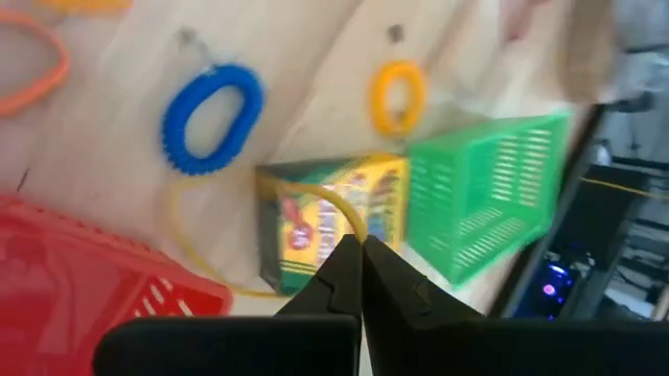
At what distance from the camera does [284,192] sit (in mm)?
175

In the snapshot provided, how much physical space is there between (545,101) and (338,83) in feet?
0.958

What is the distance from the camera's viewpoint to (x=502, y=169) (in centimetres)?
33.4

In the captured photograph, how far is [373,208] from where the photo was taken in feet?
0.714

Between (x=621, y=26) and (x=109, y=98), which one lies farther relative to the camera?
(x=621, y=26)

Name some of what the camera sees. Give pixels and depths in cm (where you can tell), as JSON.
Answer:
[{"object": "blue loop band", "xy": [209, 118]}, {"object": "thin tan rubber band", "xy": [313, 204]}, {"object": "crayon box", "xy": [329, 226], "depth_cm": 19.9}]

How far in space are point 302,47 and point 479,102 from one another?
0.187 metres

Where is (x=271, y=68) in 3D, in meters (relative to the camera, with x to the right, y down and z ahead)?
(-0.033, -0.065, 0.181)

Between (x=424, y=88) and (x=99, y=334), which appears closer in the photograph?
(x=99, y=334)

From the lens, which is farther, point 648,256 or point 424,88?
point 648,256

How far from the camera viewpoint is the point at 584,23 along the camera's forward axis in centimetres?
35.2

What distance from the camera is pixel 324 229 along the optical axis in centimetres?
19.7

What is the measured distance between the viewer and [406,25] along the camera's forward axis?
0.229 m

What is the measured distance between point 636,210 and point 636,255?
0.583m

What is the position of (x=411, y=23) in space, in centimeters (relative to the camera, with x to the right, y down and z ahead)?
(5.4, -11.4, 23.1)

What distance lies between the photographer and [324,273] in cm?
7.7

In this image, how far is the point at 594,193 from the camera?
6.376 ft

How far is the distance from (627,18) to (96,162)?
1.541ft
